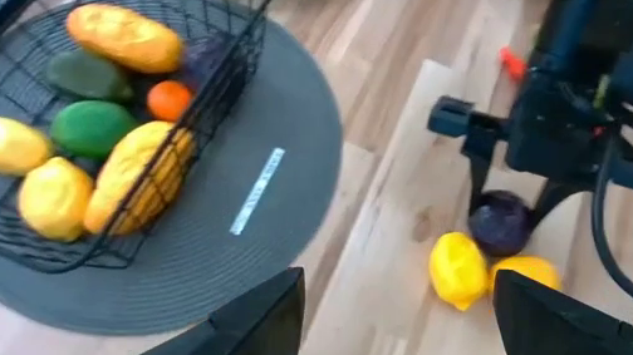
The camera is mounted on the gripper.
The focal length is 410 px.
Which way, left or right in the camera's view, would the yellow lemon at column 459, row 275 move if kicked on the side turned away from the mango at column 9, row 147? Format: JSON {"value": "left"}
If you traced a finger across the picture starting from its left side, would it hit the yellow lemon after the mango? Format: JSON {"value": "yes"}
Sweeping a ruler's edge bottom-to-top across the picture, which object does it meet first, the yellow lemon or the green fruit at column 89, row 126? Format: JSON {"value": "the yellow lemon"}
After mirroring the image left-to-right, which would appear higher, the yellow lemon or the green fruit at column 89, row 126? Format: JSON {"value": "the green fruit"}
